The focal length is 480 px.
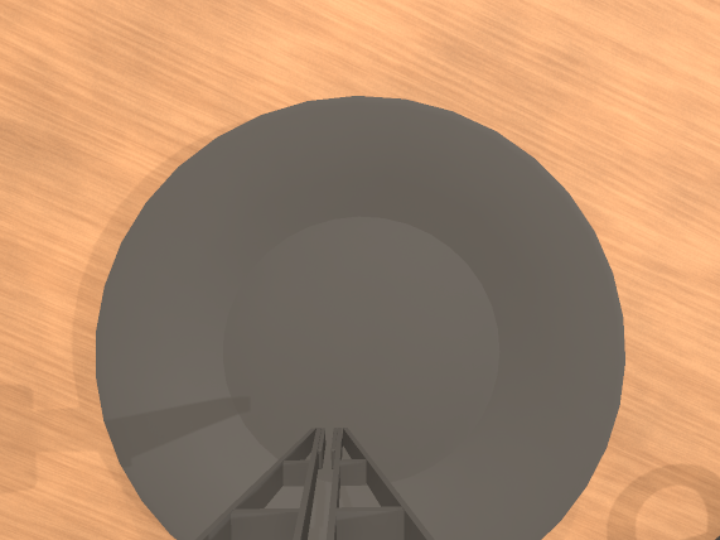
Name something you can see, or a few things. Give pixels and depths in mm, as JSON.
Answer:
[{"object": "plate", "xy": [365, 328], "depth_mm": 205}]

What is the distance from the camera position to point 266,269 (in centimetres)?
20.1

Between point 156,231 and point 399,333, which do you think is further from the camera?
point 399,333

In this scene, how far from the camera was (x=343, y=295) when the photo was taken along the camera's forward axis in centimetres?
20.3

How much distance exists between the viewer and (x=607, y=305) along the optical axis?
0.188 metres

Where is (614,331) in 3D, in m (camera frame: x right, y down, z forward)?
(0.100, 0.024, 0.189)

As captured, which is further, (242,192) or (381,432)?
(381,432)

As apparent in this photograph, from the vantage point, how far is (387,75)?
196 mm

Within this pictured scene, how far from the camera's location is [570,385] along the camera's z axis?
19.8 centimetres

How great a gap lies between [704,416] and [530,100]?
0.161m

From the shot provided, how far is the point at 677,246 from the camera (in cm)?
20.7

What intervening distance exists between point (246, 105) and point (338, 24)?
4.9 centimetres

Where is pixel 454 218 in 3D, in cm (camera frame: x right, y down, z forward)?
(3.8, -2.1, 19.6)

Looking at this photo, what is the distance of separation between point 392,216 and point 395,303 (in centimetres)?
3.7

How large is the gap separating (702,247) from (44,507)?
0.312 m

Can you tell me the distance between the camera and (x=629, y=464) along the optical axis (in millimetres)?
219

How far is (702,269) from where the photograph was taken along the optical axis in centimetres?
20.8
